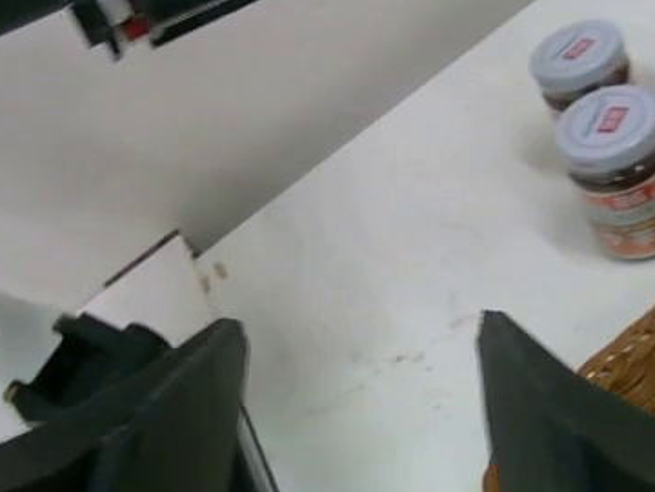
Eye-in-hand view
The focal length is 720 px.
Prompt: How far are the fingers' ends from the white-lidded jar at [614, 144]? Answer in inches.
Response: around 11.4 in

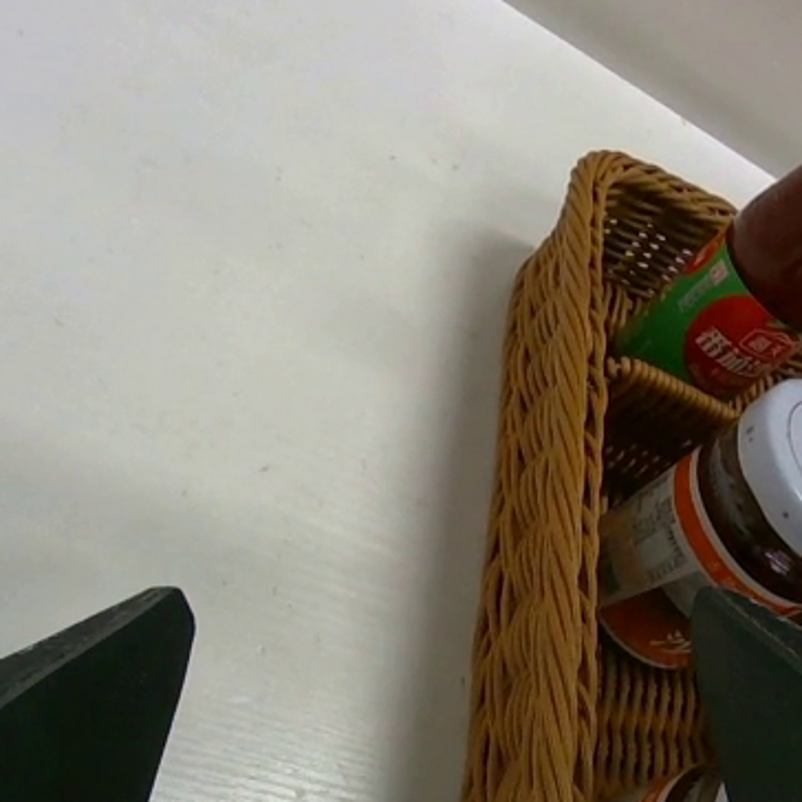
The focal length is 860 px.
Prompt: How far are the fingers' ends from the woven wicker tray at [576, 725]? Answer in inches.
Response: around 3.0 in

